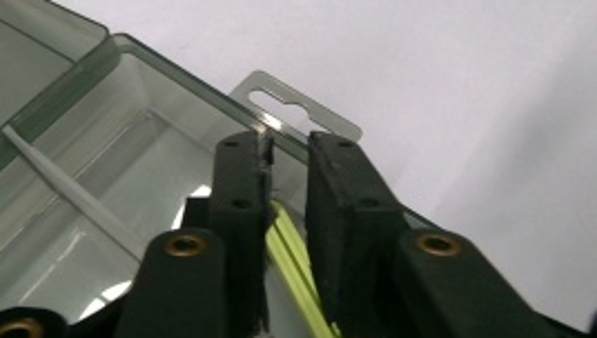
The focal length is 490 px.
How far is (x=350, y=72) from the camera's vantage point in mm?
207

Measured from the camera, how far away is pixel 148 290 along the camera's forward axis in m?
0.063

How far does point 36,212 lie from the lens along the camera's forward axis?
0.169 meters

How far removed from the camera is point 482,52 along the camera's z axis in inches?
8.39

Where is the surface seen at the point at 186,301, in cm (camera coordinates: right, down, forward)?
(-1.5, 1.7, 6.2)

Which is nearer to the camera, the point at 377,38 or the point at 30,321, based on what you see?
the point at 30,321

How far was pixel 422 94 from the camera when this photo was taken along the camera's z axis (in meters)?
0.202

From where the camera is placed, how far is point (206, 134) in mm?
174

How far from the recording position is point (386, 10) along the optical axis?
224 millimetres

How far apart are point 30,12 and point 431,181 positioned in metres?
0.185

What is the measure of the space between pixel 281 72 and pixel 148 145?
2.53 inches

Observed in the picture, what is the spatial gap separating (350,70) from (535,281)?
10.5 cm

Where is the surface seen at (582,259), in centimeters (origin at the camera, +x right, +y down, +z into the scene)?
(9.4, 3.0, 17.0)

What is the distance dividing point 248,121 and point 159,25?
0.332 feet

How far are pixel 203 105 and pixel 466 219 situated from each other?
9.9cm

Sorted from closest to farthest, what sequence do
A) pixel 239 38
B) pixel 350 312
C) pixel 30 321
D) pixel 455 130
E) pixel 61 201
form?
pixel 30 321 < pixel 350 312 < pixel 61 201 < pixel 455 130 < pixel 239 38

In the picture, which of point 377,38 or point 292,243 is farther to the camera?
point 377,38

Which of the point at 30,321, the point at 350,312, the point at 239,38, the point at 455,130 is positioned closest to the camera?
the point at 30,321

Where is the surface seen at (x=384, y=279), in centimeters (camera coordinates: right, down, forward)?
(1.4, 1.8, 8.2)

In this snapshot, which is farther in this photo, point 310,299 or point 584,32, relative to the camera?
point 584,32

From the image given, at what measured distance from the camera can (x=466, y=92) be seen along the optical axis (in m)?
0.203

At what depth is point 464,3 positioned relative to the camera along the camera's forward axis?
0.227 meters
